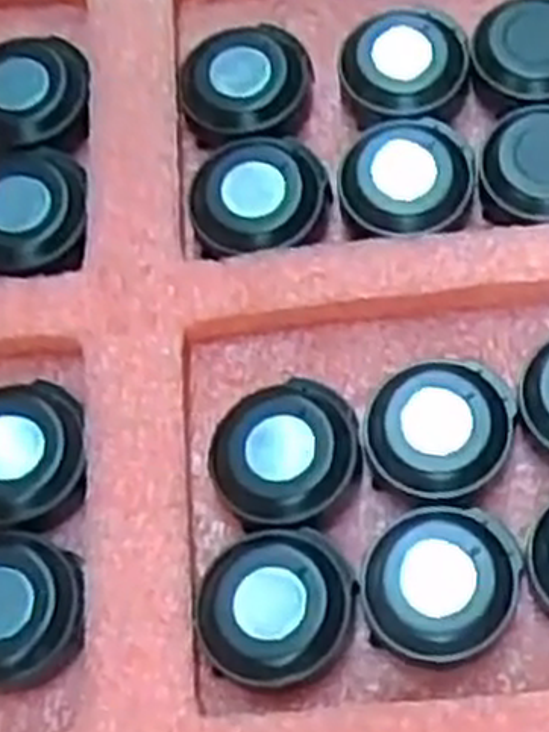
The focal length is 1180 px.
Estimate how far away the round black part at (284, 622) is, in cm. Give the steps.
Edges: (276, 531), (276, 691)
Physical size ≈ 3.1 cm
Size in the image = 691 − 531 = 160 px
Depth = focal length × physical size ÷ size in the image = 1180 × 3.1 ÷ 160 = 22.9 cm
